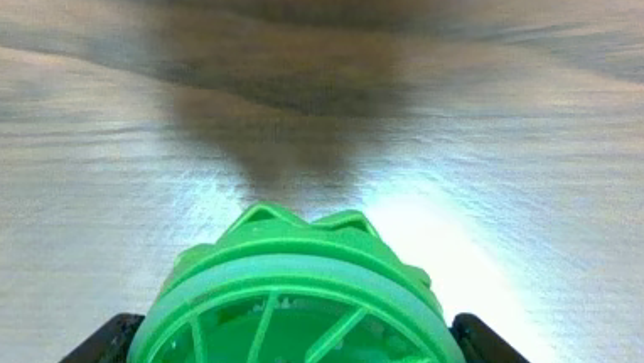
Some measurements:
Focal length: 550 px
> Between pixel 601,362 and pixel 336,166, which is nearer the lens?
Pixel 336,166.
> Looking at this photo, what's the depth of pixel 604,24? Report lengths in millimeters.
About 125 mm.
> Say the depth of pixel 238,343. Report lengths in millimeters.
About 78 mm.
> From this vantage point, how far off is pixel 388,279? Report lengths in millimeters.
About 85 mm.
> How much farther than pixel 393,308 is pixel 59,297 from the camera? Report lengths in millimeters.
About 74 mm.
> Please estimate how far pixel 601,362 lies from pixel 604,24. Report lengths in millimeters.
About 94 mm.
> how far between pixel 336,166 and pixel 238,343
Report lengths in millimeters.
About 68 mm.
> I need the actual distance from pixel 388,279 to pixel 59,297, not the on-screen one. Report lengths in millimeters.
About 111 mm.
